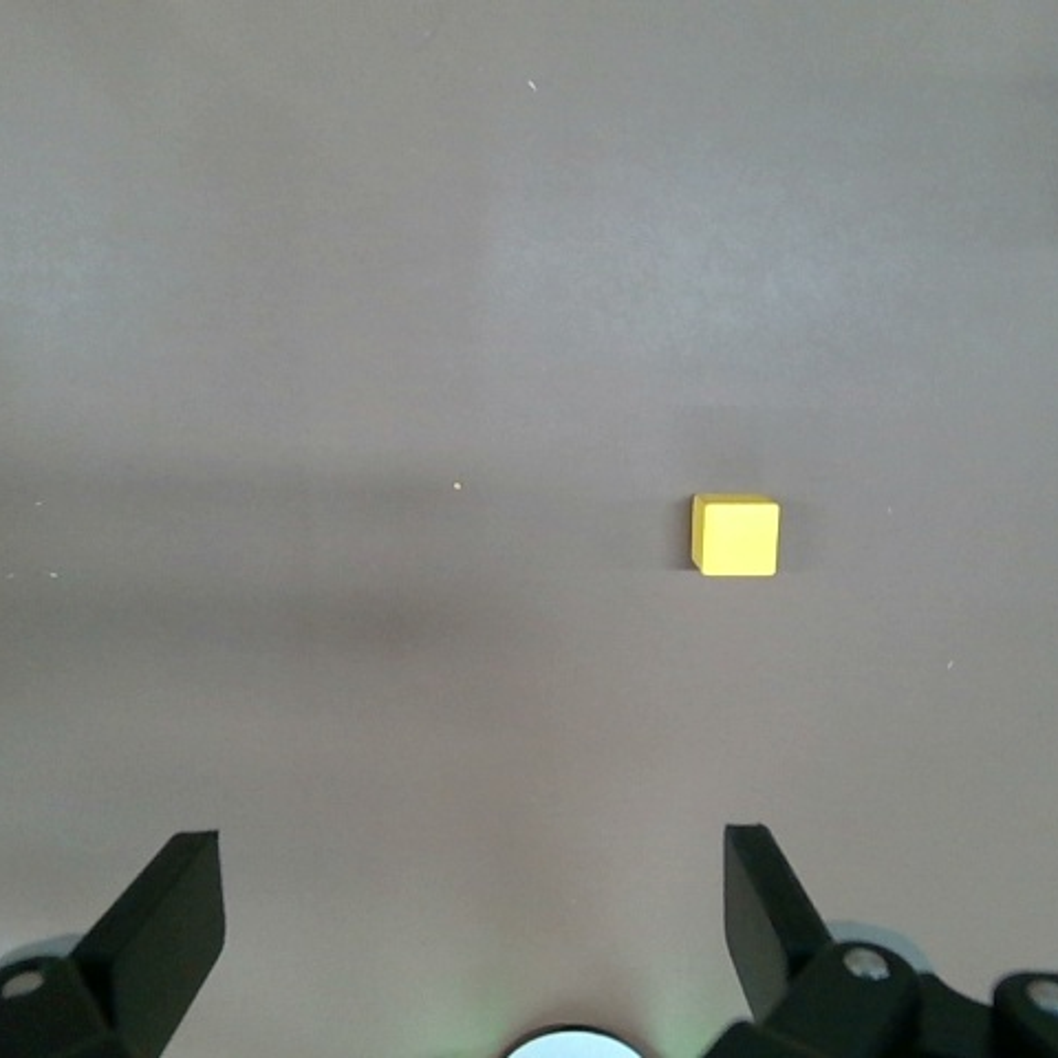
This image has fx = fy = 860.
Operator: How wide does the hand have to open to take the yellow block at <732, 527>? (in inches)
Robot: 2.2
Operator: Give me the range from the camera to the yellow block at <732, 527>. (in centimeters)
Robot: 56.8
